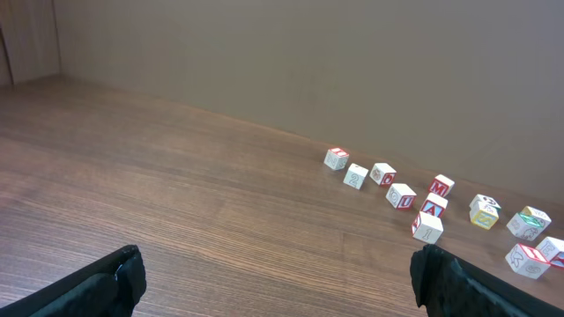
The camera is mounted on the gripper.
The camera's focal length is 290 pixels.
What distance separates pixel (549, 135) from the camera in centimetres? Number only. 57.5
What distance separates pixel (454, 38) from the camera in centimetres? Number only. 51.4
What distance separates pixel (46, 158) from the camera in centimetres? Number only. 37.7
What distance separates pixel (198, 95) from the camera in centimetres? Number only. 62.3
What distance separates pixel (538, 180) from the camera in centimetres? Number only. 62.4
